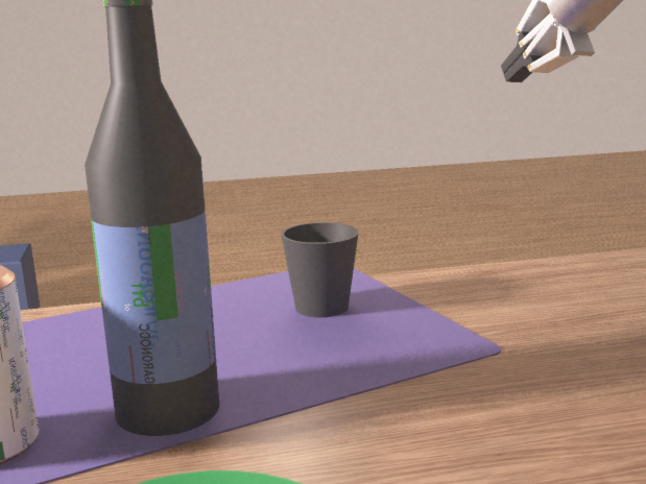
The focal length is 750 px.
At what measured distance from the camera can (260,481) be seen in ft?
1.434

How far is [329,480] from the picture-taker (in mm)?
466

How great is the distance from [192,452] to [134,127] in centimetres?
21.7

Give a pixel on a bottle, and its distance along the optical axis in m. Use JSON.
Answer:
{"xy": [149, 237], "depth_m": 0.478}

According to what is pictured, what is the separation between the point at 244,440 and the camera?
51.3cm

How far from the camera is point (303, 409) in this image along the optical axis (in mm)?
551

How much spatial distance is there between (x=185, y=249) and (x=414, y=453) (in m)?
0.202

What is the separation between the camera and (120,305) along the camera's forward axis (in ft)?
1.621

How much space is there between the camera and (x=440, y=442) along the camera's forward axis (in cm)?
50.4

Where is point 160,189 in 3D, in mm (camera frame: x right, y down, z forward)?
(-102, -33, 472)

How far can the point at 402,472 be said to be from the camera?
18.61 inches

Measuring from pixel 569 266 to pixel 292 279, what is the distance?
0.333 metres

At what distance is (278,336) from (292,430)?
16.0 centimetres

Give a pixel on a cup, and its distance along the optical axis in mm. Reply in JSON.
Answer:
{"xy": [320, 266], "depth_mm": 693}

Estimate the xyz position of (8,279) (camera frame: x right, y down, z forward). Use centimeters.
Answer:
(-20.1, 2.4, 47.8)

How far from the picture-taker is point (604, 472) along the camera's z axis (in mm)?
467
